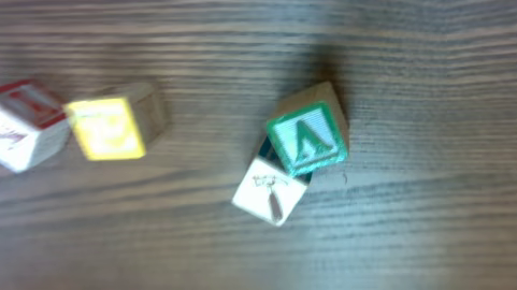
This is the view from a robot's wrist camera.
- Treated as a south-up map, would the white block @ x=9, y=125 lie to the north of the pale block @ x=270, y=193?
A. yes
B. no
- B
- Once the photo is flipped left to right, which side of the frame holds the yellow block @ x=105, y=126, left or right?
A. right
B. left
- A
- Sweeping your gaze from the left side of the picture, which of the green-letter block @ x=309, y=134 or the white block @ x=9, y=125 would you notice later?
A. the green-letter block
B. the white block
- A
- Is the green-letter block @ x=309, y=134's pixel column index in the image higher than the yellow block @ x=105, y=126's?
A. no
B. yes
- B
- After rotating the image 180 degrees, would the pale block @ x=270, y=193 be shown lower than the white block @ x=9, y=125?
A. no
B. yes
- A
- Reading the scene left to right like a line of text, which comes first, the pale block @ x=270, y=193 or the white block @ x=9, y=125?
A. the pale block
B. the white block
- B
